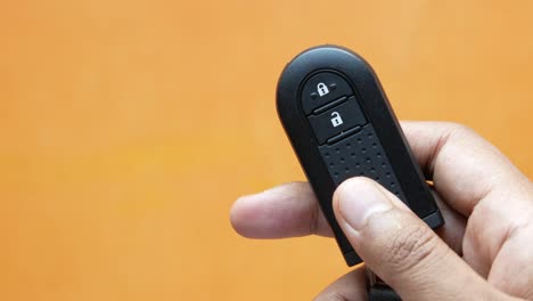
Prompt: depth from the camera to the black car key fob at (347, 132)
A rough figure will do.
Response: 38 centimetres

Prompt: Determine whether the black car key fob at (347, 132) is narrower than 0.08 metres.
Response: yes

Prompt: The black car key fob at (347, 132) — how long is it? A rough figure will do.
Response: 7 centimetres

